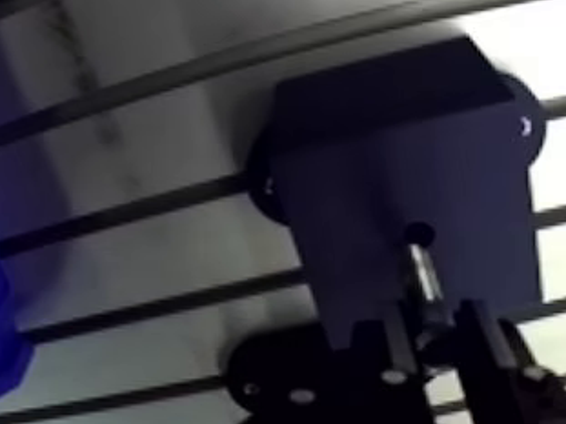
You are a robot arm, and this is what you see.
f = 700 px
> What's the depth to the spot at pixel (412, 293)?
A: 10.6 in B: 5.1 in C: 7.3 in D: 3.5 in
C
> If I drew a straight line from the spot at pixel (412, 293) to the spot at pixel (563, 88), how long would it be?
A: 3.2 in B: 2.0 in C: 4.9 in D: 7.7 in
C
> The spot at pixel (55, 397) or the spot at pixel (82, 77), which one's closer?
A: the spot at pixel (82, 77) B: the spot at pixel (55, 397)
A
